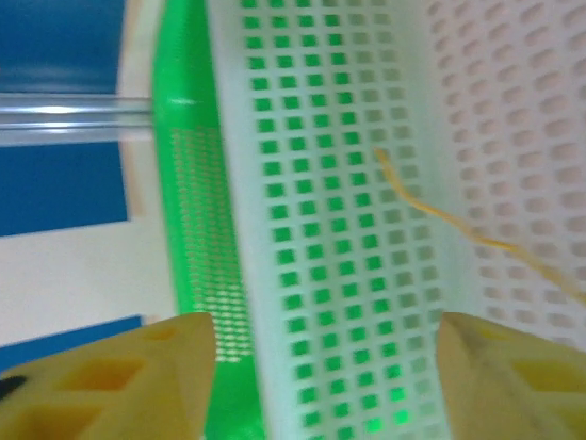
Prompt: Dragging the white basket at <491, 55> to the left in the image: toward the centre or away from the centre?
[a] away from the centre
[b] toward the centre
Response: b

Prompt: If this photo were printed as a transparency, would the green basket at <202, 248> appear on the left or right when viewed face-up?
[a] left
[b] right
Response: a

